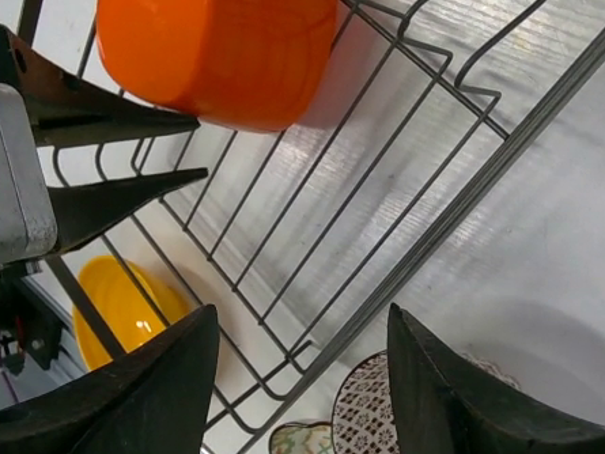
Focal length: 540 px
Less than 60 centimetres from the camera: is that where the spot at pixel (573, 385) is? Answer yes or no.
yes

Check if the patterned located at (370, 451) is closer to camera than the red-orange bowl located at (215, 25). Answer yes or no.
no

farther from camera: the spot at pixel (547, 38) or the spot at pixel (131, 219)?
the spot at pixel (131, 219)

